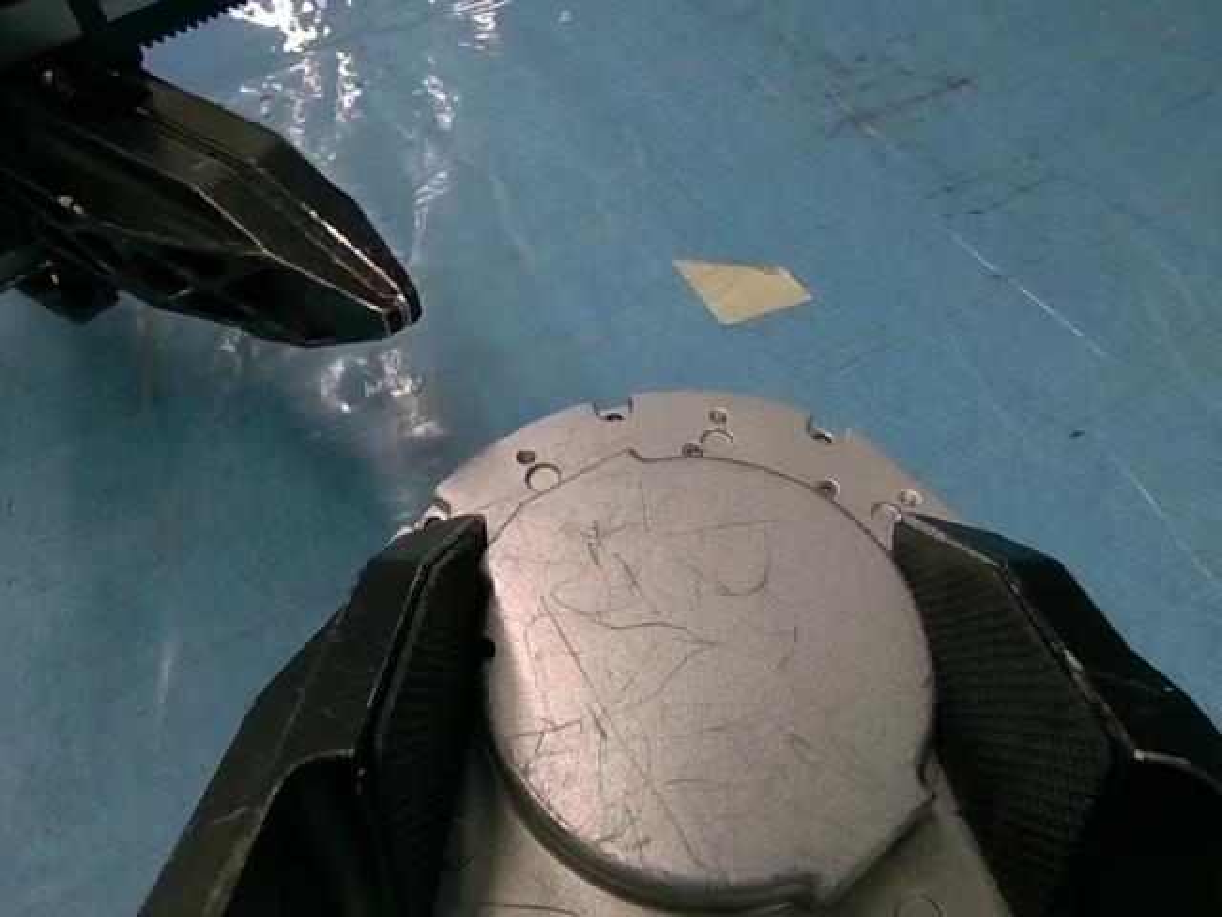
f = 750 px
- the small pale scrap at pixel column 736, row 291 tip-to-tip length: 2.9 centimeters
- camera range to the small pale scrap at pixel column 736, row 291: 19.2 centimeters
